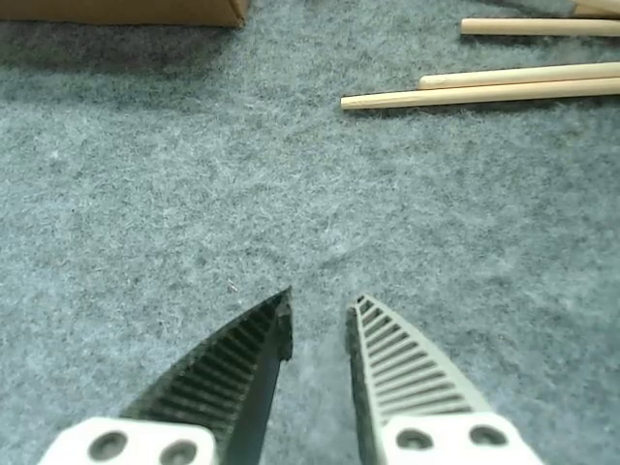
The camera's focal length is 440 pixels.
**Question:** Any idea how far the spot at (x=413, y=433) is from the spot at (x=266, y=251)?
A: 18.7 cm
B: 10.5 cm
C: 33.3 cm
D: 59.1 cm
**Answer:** B

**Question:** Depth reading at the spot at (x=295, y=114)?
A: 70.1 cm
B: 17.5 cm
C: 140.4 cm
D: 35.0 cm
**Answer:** B

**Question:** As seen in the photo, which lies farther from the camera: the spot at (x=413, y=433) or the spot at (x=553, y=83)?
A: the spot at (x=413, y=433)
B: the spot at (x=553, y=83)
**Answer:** B

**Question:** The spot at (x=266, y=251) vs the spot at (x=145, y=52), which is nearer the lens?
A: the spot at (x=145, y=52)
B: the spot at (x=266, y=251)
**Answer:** B

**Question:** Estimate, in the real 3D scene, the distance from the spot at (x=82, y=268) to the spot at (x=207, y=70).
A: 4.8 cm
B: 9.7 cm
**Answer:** B

